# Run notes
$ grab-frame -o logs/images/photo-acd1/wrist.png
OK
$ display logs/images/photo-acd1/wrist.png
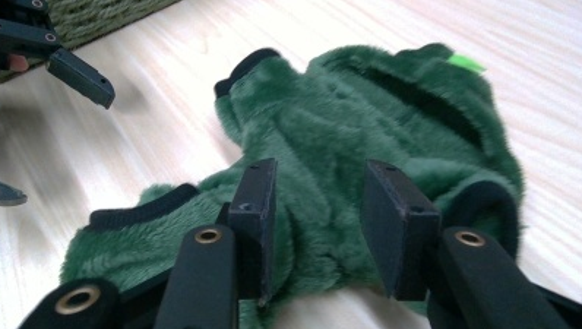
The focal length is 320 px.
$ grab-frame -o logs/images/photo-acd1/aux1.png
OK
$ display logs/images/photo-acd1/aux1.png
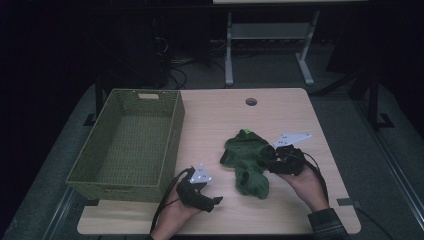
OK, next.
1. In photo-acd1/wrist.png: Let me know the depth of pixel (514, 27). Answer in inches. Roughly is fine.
The camera is separated from pixel (514, 27) by 10 inches.
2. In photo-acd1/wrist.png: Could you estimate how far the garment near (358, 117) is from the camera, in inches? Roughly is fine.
In camera coordinates, the garment near (358, 117) has a depth of 7 inches.
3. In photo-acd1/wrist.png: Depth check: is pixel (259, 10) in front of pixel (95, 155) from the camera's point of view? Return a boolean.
False
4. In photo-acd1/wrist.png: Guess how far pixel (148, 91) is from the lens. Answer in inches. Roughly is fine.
The camera is separated from pixel (148, 91) by 10 inches.
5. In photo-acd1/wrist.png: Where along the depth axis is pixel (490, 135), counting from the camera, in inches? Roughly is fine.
The range from the camera to pixel (490, 135) is 6 inches.
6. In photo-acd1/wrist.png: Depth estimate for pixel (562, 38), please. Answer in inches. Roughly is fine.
Pixel (562, 38) has a depth from the camera of 10 inches.
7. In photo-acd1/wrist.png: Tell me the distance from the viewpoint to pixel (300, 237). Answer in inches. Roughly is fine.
Pixel (300, 237) is at a depth of 6 inches.
